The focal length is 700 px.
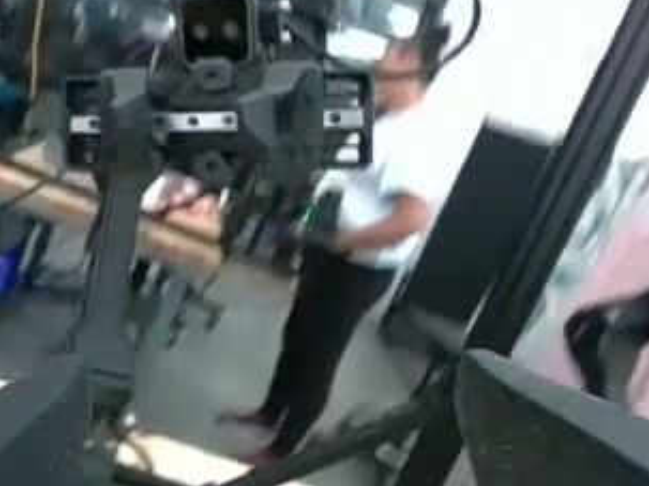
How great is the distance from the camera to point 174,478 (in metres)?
0.785

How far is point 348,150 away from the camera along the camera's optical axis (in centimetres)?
43.2

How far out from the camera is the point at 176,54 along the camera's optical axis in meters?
0.427

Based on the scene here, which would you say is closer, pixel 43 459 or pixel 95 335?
pixel 43 459

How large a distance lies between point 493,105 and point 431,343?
2.613 metres

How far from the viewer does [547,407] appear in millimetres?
88

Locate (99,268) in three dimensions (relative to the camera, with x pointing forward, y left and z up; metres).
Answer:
(0.691, 0.233, -0.026)

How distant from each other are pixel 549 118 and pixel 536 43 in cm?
50.2

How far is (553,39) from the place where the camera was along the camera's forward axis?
4.891 metres

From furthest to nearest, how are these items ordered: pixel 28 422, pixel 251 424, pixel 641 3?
pixel 251 424 > pixel 641 3 > pixel 28 422

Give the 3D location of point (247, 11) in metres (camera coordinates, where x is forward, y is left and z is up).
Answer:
(0.415, 0.047, 0.138)

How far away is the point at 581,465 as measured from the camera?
80 millimetres

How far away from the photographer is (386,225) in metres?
2.276

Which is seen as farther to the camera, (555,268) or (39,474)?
(555,268)

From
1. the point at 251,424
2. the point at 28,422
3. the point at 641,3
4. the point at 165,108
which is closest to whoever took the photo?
the point at 28,422

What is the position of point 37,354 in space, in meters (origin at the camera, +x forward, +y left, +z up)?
(2.362, 1.035, -0.402)

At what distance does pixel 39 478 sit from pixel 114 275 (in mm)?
644

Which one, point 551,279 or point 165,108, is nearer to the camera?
point 165,108

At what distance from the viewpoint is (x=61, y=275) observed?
3044mm

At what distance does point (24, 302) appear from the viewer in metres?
2.709

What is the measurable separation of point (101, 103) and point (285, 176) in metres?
0.121

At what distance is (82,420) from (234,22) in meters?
0.360

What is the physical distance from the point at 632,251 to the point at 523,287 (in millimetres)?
3402
